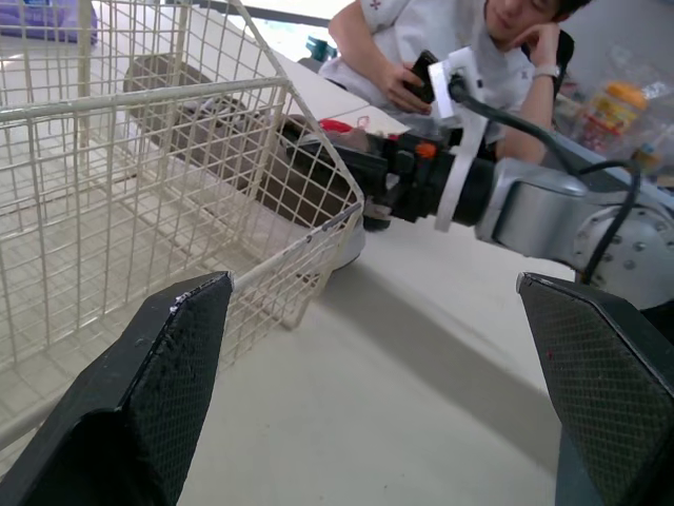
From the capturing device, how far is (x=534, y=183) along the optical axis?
0.271 m

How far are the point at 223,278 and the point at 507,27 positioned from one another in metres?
0.989

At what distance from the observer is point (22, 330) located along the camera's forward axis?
0.709ft

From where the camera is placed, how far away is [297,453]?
0.722 ft

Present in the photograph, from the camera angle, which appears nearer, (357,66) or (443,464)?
(443,464)

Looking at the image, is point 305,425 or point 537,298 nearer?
point 537,298

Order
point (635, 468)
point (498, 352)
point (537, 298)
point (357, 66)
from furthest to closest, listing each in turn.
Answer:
point (357, 66) > point (498, 352) > point (537, 298) > point (635, 468)

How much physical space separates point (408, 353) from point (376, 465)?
92 millimetres

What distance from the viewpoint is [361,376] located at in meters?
0.275

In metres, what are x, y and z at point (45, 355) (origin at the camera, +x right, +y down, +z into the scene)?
(-0.152, 0.054, 0.211)

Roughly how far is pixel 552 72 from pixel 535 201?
72.6 cm

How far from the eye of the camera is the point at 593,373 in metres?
0.073

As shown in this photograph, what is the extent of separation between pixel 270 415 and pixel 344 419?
0.045 metres

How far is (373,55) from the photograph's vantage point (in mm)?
913

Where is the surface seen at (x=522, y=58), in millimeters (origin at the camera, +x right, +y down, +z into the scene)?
(419, -444, 954)

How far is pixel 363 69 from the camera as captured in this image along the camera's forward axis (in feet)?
3.050

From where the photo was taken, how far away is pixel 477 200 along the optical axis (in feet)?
0.950

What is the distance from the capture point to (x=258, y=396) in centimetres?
23.7

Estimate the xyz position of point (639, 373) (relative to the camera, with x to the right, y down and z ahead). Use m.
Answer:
(0.045, 0.018, 0.062)

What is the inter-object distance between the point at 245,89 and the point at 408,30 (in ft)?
2.834

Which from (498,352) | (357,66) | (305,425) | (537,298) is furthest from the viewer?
(357,66)

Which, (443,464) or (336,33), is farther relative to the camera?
(336,33)

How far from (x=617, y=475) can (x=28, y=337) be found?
0.255 meters
